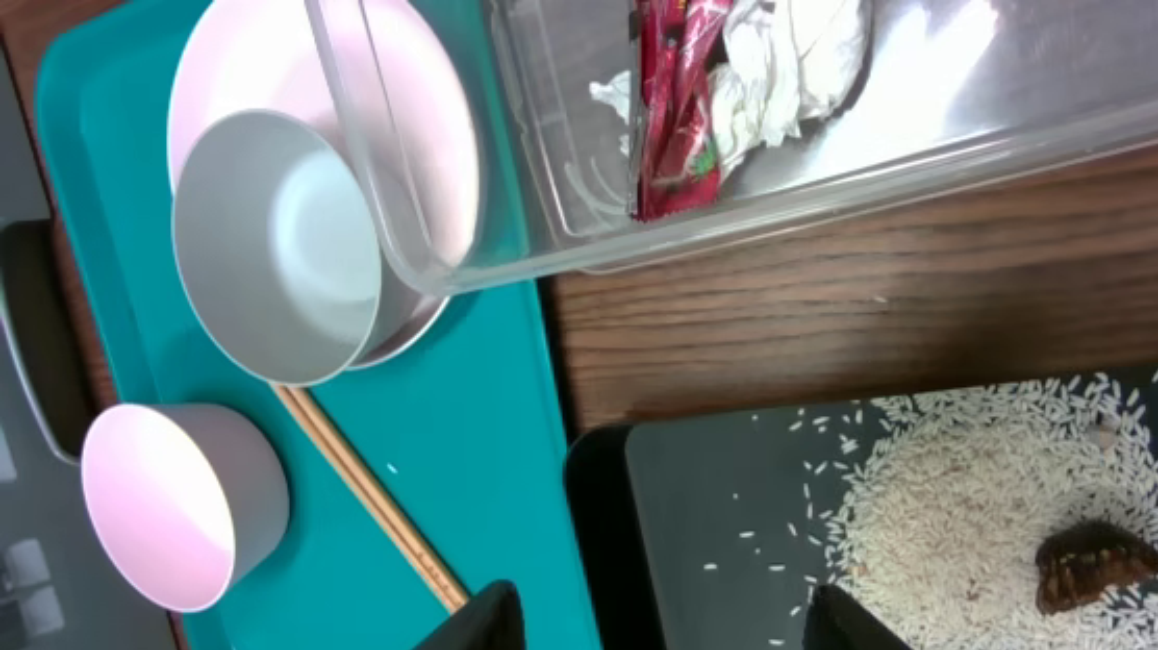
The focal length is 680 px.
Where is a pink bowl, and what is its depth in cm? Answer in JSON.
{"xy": [188, 501], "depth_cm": 41.3}
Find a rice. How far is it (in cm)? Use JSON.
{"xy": [988, 471], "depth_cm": 26.0}
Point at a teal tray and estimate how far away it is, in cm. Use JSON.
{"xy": [446, 415], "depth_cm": 34.8}
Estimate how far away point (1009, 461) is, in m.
0.257
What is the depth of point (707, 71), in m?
0.234
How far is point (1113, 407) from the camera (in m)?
0.242
